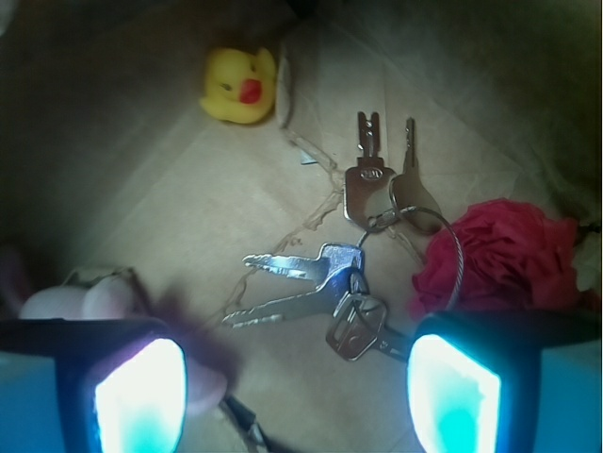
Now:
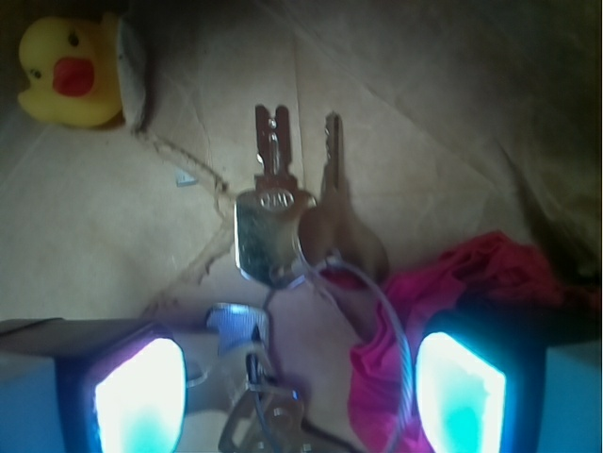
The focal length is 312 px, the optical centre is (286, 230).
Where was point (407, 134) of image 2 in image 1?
[461, 133]
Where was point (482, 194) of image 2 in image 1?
[514, 175]
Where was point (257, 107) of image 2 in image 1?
[359, 112]
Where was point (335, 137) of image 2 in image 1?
[413, 133]
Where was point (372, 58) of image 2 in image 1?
[438, 81]
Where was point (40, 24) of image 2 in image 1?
[227, 54]
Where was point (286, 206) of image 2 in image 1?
[378, 178]
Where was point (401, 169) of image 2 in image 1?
[457, 156]
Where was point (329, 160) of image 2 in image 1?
[408, 148]
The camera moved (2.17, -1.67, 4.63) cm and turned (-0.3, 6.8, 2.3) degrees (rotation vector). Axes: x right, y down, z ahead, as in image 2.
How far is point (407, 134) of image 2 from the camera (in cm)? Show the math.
In image 1: (461, 133)
Lens distortion: small
Corrected for the turn = (461, 133) rotated by (0.3, -6.8, -2.3) degrees = (412, 131)
Disparity in x = 412 - 407 = 5 px, too small to triangulate
Estimated depth ≈ 9.1 cm
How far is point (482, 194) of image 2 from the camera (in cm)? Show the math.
In image 1: (514, 175)
Lens distortion: too large to triangulate
Estimated depth ≈ 8.8 cm
